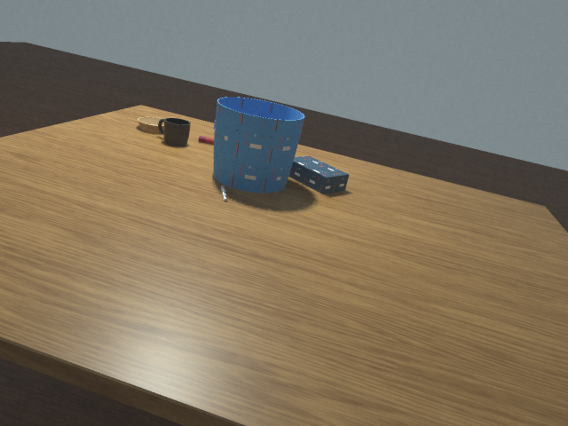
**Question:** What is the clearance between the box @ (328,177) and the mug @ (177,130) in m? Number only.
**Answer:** 0.290

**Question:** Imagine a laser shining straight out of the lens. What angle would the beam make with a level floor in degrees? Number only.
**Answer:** 23

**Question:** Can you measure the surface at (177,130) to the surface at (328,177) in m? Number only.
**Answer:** 0.439

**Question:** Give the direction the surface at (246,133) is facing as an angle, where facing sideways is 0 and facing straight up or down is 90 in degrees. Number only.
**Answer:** 2

